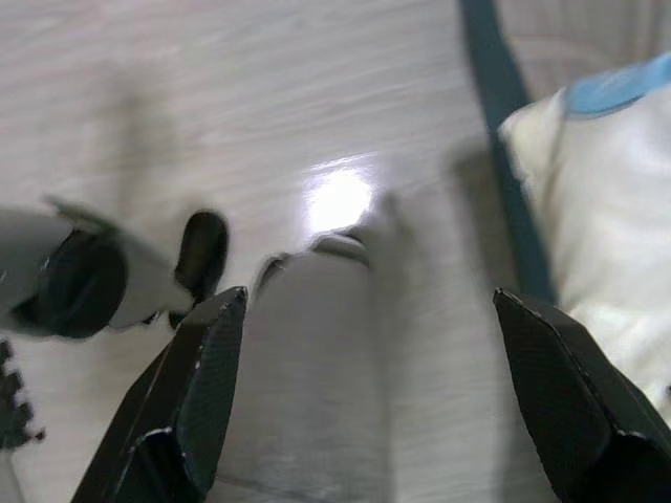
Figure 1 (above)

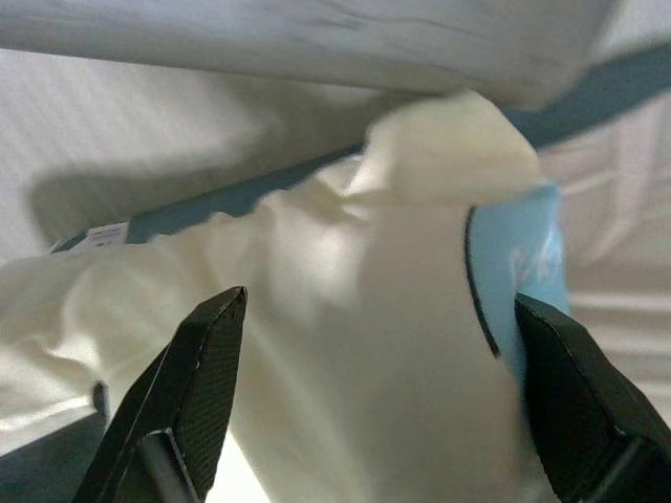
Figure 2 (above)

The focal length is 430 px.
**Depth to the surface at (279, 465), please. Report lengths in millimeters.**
106 millimeters

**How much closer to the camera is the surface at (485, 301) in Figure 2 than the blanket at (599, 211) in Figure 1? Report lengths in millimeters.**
124 millimeters

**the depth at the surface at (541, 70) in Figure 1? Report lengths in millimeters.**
342 millimeters

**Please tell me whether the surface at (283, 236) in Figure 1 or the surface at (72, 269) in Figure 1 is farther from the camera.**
The surface at (283, 236) in Figure 1

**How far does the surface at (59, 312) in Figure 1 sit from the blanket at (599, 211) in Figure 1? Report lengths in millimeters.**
327 millimeters

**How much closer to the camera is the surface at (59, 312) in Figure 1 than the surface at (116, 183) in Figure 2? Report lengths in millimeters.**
329 millimeters

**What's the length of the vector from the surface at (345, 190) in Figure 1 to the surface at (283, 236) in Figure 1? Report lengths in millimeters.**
116 millimeters

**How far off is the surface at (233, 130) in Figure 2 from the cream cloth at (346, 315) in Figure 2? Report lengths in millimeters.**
476 millimeters

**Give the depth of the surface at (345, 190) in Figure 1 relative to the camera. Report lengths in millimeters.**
642 millimeters

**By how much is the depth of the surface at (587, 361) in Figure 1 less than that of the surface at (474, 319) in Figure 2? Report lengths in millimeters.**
21 millimeters

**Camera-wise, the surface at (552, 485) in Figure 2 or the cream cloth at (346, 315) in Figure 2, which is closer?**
The surface at (552, 485) in Figure 2

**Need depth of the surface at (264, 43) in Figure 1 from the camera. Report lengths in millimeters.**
623 millimeters

